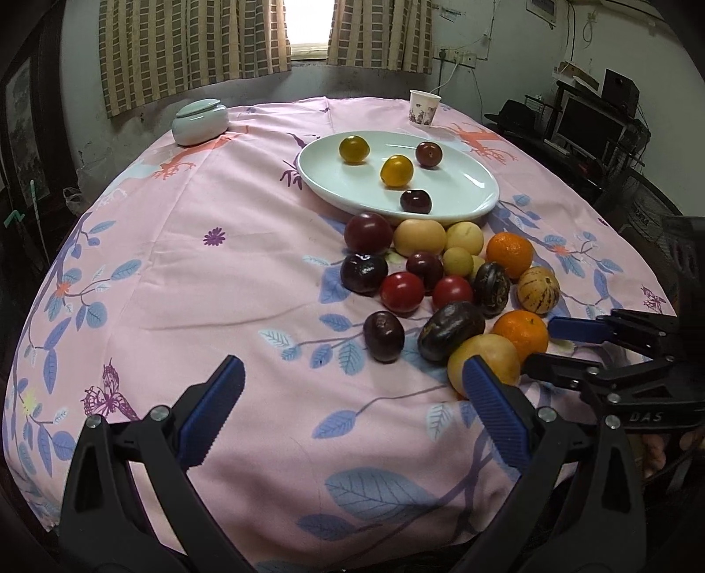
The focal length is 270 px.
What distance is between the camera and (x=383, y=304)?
203 millimetres

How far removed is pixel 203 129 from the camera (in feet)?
1.48

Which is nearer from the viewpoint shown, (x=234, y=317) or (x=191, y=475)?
(x=191, y=475)

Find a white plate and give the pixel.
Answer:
[458, 207]

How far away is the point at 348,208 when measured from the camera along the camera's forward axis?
0.25 meters

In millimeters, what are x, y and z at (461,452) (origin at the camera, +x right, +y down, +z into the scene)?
(59, 94, 116)

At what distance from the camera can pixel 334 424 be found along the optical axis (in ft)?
0.45

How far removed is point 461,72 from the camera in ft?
3.31

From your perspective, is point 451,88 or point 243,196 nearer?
point 243,196

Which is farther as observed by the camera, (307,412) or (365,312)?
(365,312)

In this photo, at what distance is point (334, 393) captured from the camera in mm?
153

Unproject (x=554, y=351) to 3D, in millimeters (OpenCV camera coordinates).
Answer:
(164, 59, 169)

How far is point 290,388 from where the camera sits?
154 millimetres

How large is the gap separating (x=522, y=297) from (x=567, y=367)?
0.306ft

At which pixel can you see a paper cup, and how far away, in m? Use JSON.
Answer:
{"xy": [424, 107], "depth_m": 0.499}

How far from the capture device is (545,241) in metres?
0.27

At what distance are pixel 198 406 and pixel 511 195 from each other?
16.78 inches

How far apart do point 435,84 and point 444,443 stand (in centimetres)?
145.9

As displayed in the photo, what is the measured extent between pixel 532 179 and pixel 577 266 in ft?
0.72

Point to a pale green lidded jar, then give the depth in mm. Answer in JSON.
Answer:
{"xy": [200, 120], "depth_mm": 436}
